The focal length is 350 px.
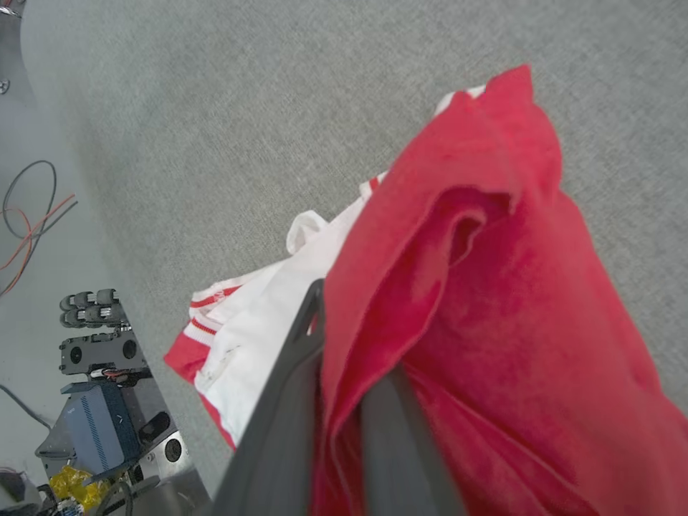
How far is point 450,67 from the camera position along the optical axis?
0.479 feet

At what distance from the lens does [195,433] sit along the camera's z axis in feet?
0.599

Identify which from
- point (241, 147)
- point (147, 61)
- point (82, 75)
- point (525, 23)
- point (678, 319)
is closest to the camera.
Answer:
point (678, 319)

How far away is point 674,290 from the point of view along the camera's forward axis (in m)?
0.115

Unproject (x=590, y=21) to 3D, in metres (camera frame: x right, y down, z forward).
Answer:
(0.092, -0.088, 0.131)

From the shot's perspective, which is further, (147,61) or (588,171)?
(147,61)

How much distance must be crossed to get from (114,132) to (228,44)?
103mm

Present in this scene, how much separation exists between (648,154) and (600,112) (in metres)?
0.021

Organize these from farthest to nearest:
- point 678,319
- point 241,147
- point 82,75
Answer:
point 82,75, point 241,147, point 678,319

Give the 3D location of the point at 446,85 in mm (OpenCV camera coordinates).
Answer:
(42, -71, 146)

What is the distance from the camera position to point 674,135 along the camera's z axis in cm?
11.9

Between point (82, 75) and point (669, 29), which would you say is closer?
point (669, 29)

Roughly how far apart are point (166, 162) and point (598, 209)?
0.212 m

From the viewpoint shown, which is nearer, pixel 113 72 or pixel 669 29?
pixel 669 29

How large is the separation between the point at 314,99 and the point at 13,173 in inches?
50.76

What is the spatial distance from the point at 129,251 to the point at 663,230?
257 mm

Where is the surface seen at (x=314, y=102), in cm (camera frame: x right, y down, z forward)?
(-1.4, -7.4, 16.7)

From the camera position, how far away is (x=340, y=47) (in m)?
0.165

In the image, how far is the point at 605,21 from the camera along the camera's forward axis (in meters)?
0.130

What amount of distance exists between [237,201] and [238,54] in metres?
0.083

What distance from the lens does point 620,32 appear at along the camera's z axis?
128 mm

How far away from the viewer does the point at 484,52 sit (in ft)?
0.466

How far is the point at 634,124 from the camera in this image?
12.3 cm
